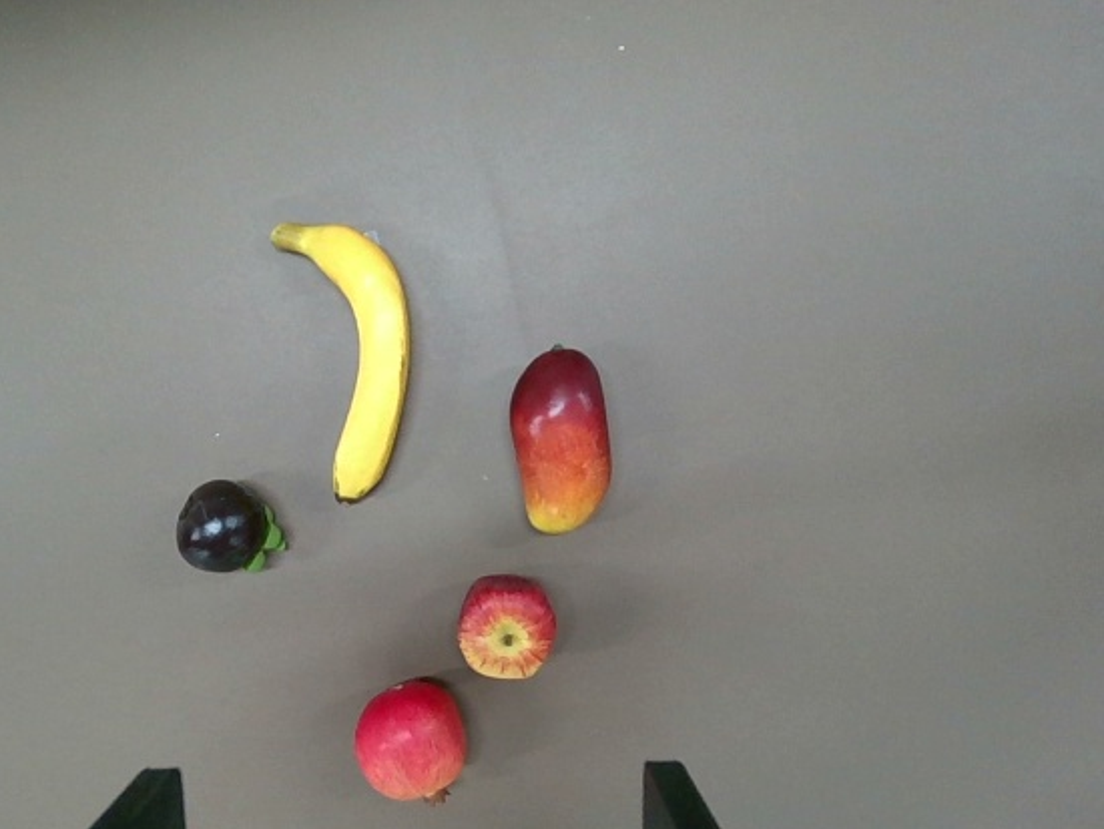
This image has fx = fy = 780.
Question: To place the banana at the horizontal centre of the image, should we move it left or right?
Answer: right

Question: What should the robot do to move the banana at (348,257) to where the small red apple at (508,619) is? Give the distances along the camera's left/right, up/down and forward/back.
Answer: right 0.104 m; down 0.235 m; back 0.001 m

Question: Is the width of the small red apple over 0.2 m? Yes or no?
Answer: no

